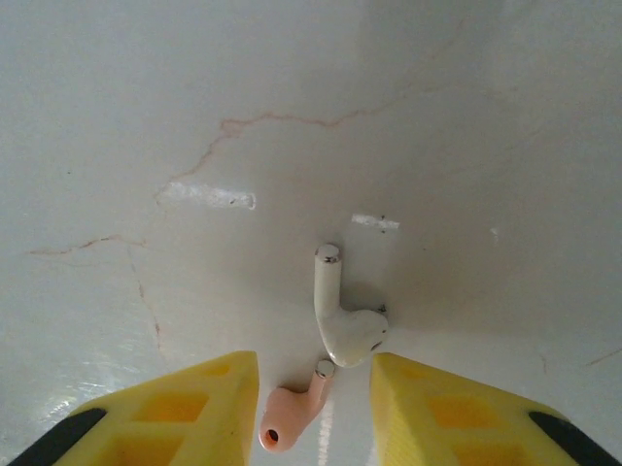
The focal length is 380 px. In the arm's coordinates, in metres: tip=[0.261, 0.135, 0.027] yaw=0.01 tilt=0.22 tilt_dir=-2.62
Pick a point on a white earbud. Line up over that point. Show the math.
White earbud: pixel (353, 334)
Going straight down, the gripper lands at: (320, 344)
Gap right in the image ≈ 0.008 m
Gap up in the image ≈ 0.005 m
Image right, in the arm's axes = (cos(yaw), sin(yaw)) = (cos(0.01), sin(0.01)) = (1.000, 0.010)
Image up, in the arm's axes = (-sin(yaw), cos(yaw)) = (-0.010, 1.000)
Move = gap right * image right + gap up * image up = 0.008 * (1.000, 0.010) + 0.005 * (-0.010, 1.000) = (0.008, 0.005) m
Goal = tip + move = (0.261, 0.135) + (0.008, 0.005) = (0.269, 0.140) m
Distance to move = sqrt(0.008^2 + 0.005^2) = 0.009 m
Lined up before moving (within 0.02 m)? 0.009 < 0.02, so yes
